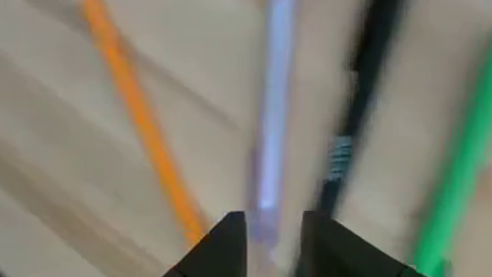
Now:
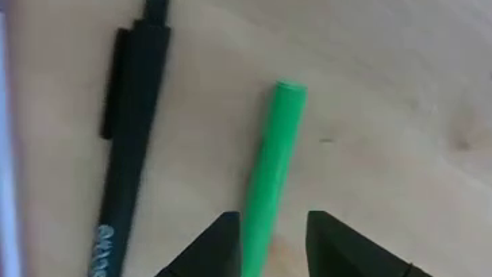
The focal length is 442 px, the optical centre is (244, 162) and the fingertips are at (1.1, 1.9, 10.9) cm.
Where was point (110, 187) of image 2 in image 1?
[354, 107]
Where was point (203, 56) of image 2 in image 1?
[439, 6]
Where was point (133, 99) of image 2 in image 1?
[379, 39]
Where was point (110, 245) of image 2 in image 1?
[346, 151]
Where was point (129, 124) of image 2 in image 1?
[369, 61]
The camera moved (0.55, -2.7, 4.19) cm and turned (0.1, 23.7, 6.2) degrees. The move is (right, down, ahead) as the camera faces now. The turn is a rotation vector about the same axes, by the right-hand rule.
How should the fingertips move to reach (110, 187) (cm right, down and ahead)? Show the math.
Match in image 1: (354, 107)
Lens distortion: small
Without the rotation = (354, 107) rotated by (-0.1, -23.7, -6.2) degrees = (162, 107)
Parallax in y = 107 - 187 = -80 px
Pixels from centre = 107 - 162 = -55 px
Depth = (focal length · move down - pixels from centre · move ahead) / parallax = (442 · (-2.7) - (-55) · 4.19) / (-80) = (-1193.4 - (-230.45)) / (-80) = -962.95 / (-80) = 12.0 cm
Right of the camera = (x - centre x) · depth / focal length = (110 - 244) · 12.0 / 442 = -3.6 cm
Down from the camera = (y - centre y) · depth / focal length = (187 - 162) · 12.0 / 442 = 0.7 cm
Offset = (right, down, depth) - fingertips = (-3.6, 0.7, 12.0) - (1.1, 1.9, 10.9) = (-4.7, -1.2, 1.1) cm
Between the fingers? maybe
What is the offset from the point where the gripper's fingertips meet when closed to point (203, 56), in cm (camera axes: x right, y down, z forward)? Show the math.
Match in image 1: (439, 6)
Lens distortion: small
Without the rotation = (439, 6) rotated by (-0.1, -23.7, -6.2) degrees = (229, 10)
Parallax in y = 10 - 56 = -46 px
Pixels from centre = 10 - 162 = -152 px
Depth = (focal length · move down - pixels from centre · move ahead) / parallax = (442 · (-2.7) - (-152) · 4.19) / (-46) = (-1193.4 - (-636.88)) / (-46) = -556.52 / (-46) = 12.1 cm
Right of the camera = (x - centre x) · depth / focal length = (203 - 244) · 12.1 / 442 = -1.1 cm
Down from the camera = (y - centre y) · depth / focal length = (56 - 162) · 12.1 / 442 = -2.9 cm
Offset = (right, down, depth) - fingertips = (-1.1, -2.9, 12.1) - (1.1, 1.9, 10.9) = (-2.2, -4.8, 1.2) cm
Between the fingers? no
